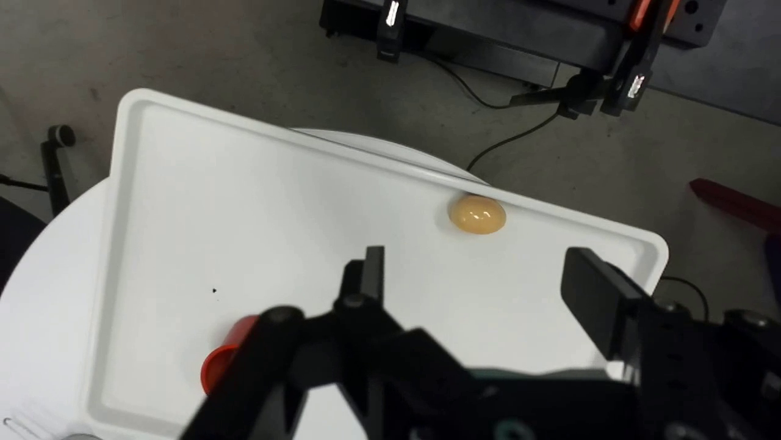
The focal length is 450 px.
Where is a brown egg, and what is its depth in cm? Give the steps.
Pixel: (478, 216)
Edge pixels: (449, 209), (505, 220)
Size in the image = √((505 − 449)² + (220 − 209)²) = 57 px
Real size ≈ 6.6 cm
Distance from the camera = focal length × real size / size in the image = 450 × 6.6 / 57 = 52.1 cm
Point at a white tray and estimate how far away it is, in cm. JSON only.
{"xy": [251, 203], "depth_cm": 56.0}
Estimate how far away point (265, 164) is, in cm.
54.5
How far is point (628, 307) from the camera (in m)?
0.129
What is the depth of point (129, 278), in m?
0.593
